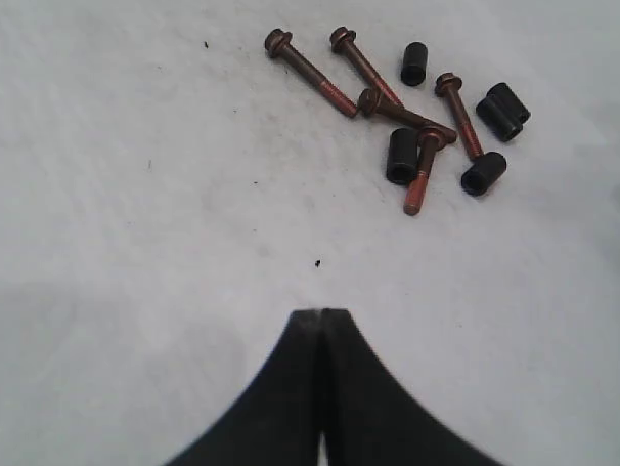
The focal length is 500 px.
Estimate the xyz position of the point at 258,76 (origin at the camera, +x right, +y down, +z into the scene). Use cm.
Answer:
(-3.1, -9.5, 30.3)

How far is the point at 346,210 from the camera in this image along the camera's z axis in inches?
10.62

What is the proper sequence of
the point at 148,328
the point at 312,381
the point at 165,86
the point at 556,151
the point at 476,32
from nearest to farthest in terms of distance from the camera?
the point at 312,381 → the point at 148,328 → the point at 165,86 → the point at 556,151 → the point at 476,32

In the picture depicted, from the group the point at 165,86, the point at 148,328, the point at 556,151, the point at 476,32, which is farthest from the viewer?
the point at 476,32

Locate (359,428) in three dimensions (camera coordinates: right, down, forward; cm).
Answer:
(0.7, 2.7, 7.2)

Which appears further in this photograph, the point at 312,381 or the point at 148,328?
the point at 148,328

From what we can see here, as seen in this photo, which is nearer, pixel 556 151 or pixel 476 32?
pixel 556 151

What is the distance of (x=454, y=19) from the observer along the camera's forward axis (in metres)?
0.457

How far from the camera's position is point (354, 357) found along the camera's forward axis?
0.093 m

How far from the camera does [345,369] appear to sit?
90mm

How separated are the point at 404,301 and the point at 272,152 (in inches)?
4.12

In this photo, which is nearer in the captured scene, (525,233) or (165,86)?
(165,86)

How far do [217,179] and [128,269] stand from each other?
0.065 metres

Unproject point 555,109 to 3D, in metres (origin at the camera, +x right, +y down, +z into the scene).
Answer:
(0.213, -0.108, 0.436)

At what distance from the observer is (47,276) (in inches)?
7.48

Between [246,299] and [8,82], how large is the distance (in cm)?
14.6

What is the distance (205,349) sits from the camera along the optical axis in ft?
0.651

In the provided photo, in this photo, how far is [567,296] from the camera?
303 millimetres

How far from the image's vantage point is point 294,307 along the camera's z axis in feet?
0.736

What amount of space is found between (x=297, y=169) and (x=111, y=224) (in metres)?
0.101

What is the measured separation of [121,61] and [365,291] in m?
0.173

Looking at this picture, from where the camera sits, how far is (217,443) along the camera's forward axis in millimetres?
69

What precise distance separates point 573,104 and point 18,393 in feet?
1.544
